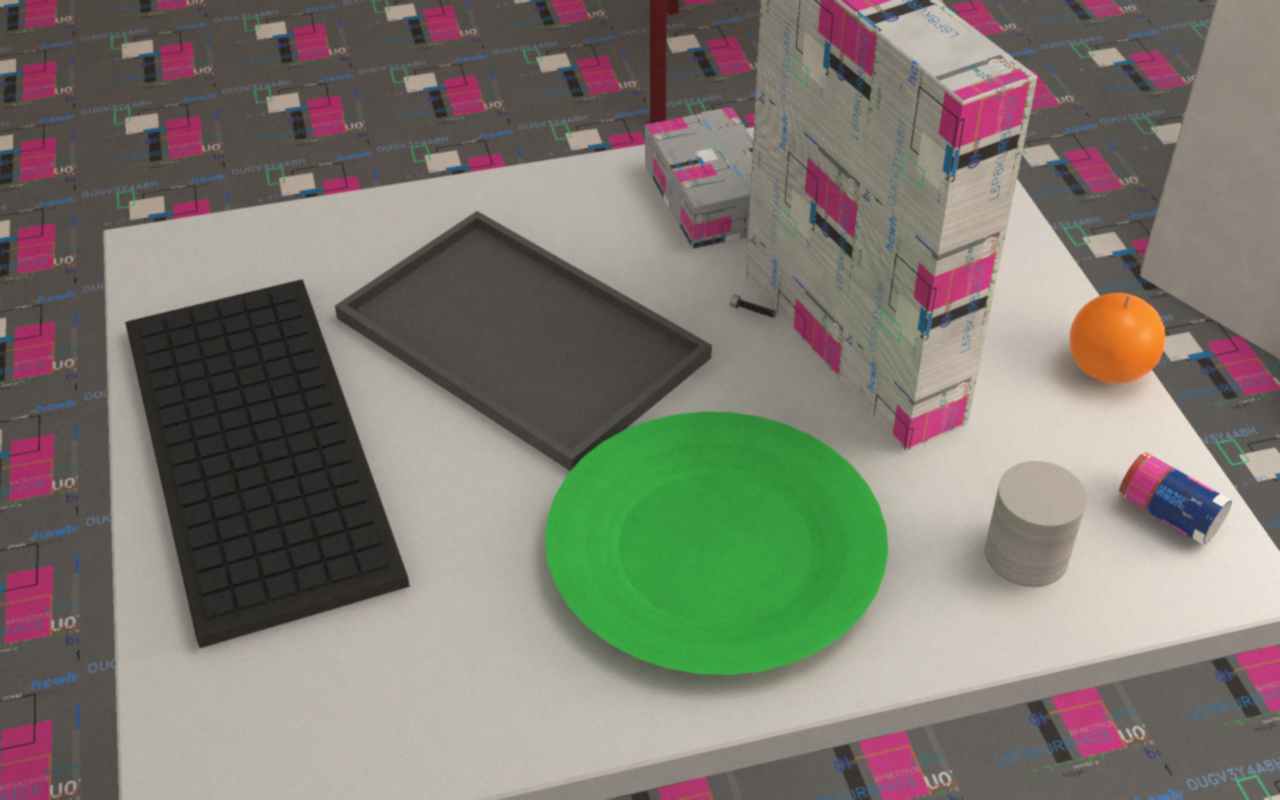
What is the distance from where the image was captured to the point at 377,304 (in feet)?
3.827

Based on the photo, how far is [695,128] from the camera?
125.4 centimetres

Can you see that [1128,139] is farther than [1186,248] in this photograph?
Yes

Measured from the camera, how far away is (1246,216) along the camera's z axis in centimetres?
221.0

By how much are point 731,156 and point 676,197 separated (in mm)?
54

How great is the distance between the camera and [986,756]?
1824 millimetres

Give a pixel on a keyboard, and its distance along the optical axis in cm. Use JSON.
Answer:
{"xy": [260, 464], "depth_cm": 103.9}

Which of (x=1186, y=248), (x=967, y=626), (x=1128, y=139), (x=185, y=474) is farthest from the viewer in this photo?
(x=1128, y=139)

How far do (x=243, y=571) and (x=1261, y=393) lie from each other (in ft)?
5.567

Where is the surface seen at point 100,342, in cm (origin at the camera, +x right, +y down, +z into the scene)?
(-79.4, -8.5, 233.1)

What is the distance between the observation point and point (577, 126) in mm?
2708

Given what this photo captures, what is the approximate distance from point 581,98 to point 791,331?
1702 millimetres

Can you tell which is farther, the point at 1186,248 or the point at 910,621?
the point at 1186,248

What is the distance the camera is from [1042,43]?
9.452ft

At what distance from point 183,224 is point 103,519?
3.162 feet

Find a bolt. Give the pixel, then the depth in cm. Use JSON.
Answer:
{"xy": [751, 306], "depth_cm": 115.7}

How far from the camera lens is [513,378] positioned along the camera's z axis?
111.0 cm

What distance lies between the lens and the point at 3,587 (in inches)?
79.07

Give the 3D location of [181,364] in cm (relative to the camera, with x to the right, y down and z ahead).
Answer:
(-32.0, -2.5, 110.5)
